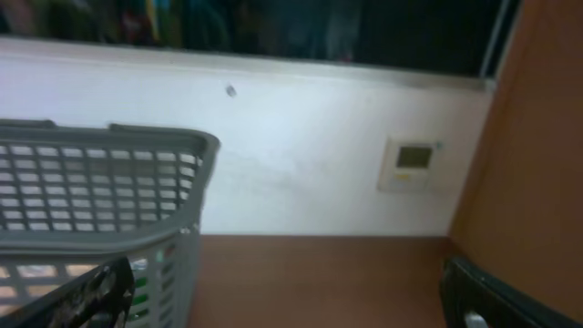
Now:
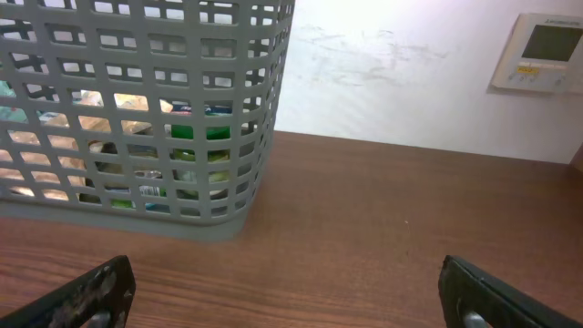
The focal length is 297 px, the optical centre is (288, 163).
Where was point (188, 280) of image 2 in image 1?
out of view
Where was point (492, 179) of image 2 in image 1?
[385, 266]
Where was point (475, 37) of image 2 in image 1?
[360, 154]
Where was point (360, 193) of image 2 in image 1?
[276, 304]
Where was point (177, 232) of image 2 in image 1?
out of view
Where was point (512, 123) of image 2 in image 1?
[399, 211]
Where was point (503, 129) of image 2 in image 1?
[393, 216]
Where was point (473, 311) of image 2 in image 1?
on the gripper
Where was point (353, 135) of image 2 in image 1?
[274, 231]
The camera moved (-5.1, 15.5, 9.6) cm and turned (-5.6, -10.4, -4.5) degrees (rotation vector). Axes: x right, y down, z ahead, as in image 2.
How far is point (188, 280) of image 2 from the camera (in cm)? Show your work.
In image 1: out of view, so can't triangulate
Depth: about 28.9 cm
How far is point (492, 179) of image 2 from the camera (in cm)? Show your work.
In image 1: (385, 266)
Lens distortion: small
With the camera's turn undone = (385, 266) rotated by (5.6, 10.4, 4.5) degrees = (437, 251)
Disparity in y = 251 - 179 = 72 px
Pixels from centre = 251 - 163 = 88 px
Depth = (focal length * move down - pixels from centre * move ahead) / disparity = (297 * 15.5 - 88 * 9.6) / 72 = (4603.5 - 844.8) / 72 = 3758.7 / 72 = 52.2 cm
